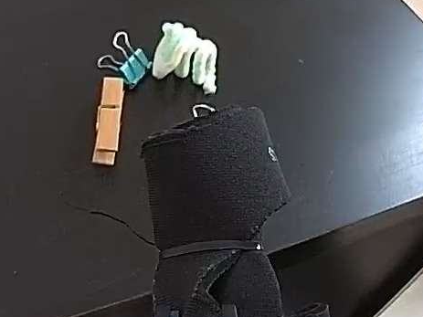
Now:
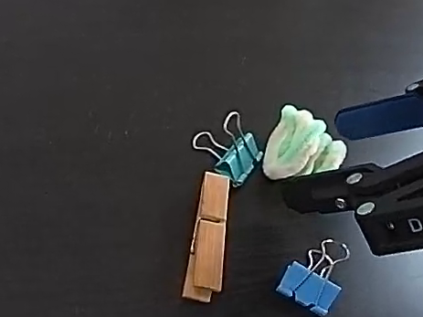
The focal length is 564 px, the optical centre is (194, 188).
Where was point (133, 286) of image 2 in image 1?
[55, 161]
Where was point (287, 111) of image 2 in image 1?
[166, 27]
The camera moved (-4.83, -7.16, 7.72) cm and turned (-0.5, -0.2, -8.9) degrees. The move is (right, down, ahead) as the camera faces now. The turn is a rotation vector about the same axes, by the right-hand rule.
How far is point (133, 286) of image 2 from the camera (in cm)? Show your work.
Same point in image 1: (55, 161)
Lens distortion: small
Corrected for the turn = (55, 161) rotated by (0.5, 0.2, 8.9) degrees = (63, 135)
Disparity in y = 135 − 286 = -151 px
Pixels from centre = 135 − 188 = -53 px
Depth = (focal length × move down − pixels from centre × move ahead) / disparity = (564 × (-7.16) − (-53) × 7.72) / (-151) = (-4038.24 − (-409.16)) / (-151) = -3629.08 / (-151) = 24.0 cm
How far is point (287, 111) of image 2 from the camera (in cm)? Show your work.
Same point in image 1: (166, 27)
Lens distortion: too large to triangulate
Estimated depth ≈ 27.9 cm
